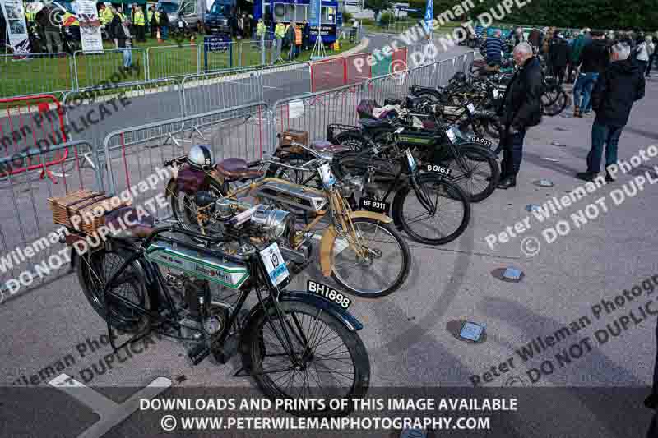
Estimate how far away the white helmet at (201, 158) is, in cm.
480.5
